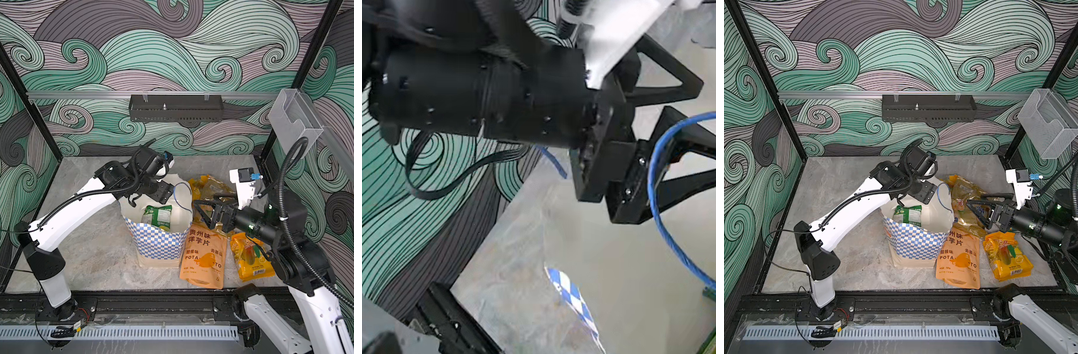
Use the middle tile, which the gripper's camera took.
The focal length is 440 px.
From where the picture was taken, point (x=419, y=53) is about 21.9 cm away.
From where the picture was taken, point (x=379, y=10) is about 20.0 cm away.
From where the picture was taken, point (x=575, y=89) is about 23.5 cm away.
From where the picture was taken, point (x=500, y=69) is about 22.5 cm away.
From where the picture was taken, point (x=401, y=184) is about 87.0 cm away.
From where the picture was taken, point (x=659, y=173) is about 23.4 cm away.
